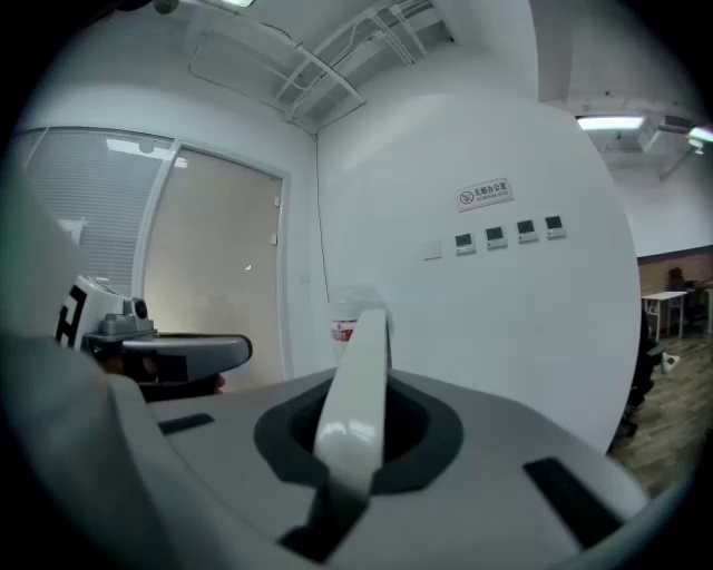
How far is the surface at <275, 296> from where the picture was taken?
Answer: I'd estimate 1.225 m.
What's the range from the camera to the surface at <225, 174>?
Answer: Approximately 1.006 m.
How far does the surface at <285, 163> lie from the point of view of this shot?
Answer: That's 1.364 m.
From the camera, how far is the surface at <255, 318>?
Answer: Looks like 1.096 m.
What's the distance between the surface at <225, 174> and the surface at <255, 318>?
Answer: Straight line: 1.210 m.
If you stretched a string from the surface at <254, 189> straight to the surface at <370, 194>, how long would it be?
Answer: That's roughly 0.995 m.
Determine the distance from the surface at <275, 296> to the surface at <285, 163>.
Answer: Close to 1.306 m.
